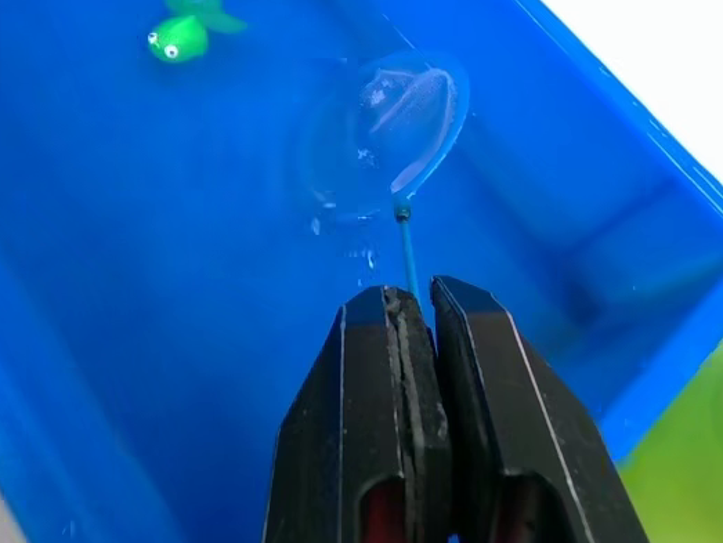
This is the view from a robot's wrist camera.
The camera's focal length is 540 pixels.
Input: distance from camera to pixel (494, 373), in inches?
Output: 2.6in
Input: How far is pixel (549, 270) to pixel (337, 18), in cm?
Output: 13.3cm
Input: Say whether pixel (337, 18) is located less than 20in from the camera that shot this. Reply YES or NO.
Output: YES
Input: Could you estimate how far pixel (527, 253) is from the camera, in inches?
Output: 8.1in
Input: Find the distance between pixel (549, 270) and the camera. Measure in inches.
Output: 8.0in
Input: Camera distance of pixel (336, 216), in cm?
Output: 18.8cm
